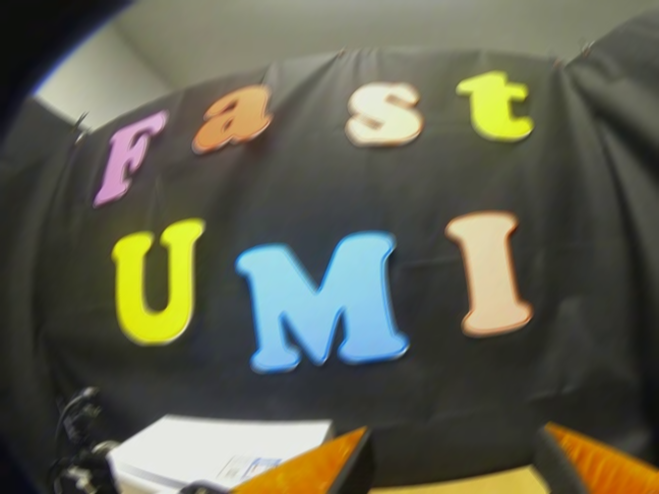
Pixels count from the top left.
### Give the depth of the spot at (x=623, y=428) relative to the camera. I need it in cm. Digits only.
38.8

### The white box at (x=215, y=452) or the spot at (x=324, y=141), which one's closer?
white box at (x=215, y=452)

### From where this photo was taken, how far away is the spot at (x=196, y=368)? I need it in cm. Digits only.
67.6

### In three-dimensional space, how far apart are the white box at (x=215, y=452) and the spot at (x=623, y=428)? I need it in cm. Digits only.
87.1

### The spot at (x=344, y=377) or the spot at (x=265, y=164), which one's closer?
spot at (x=344, y=377)

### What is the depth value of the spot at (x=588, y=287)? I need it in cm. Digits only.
56.4

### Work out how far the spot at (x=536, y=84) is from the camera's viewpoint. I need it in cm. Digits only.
72.3

